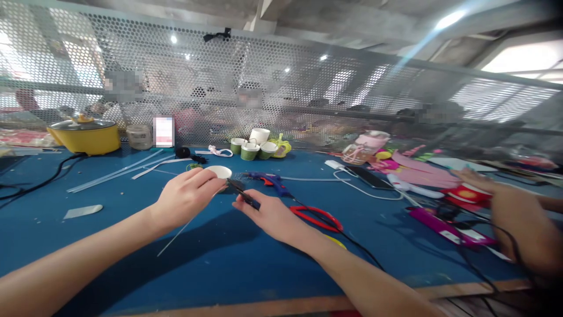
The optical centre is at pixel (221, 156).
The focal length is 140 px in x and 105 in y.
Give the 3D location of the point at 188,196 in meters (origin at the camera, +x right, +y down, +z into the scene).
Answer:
(-0.038, 0.062, 0.163)

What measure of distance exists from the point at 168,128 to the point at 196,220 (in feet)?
1.562

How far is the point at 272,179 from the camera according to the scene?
1.365ft

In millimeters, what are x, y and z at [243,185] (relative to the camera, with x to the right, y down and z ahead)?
(67, 114, 412)

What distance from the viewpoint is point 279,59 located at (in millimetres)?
7767

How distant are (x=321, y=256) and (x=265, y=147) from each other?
1.436 feet

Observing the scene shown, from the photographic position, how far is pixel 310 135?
0.985 meters

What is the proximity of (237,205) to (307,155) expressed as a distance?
1.946 feet

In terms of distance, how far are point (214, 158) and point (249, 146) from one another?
0.496 feet

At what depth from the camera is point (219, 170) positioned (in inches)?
13.98

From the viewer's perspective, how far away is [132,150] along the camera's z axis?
0.558 m

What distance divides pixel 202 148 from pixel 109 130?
0.341 metres

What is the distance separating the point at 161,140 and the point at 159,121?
0.318ft

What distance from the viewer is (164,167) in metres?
0.465

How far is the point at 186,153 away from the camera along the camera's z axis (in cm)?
52.0

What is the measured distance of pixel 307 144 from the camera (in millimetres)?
831

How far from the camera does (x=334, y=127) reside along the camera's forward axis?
3.196ft

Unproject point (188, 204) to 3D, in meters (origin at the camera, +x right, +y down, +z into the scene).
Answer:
(-0.038, 0.075, 0.164)
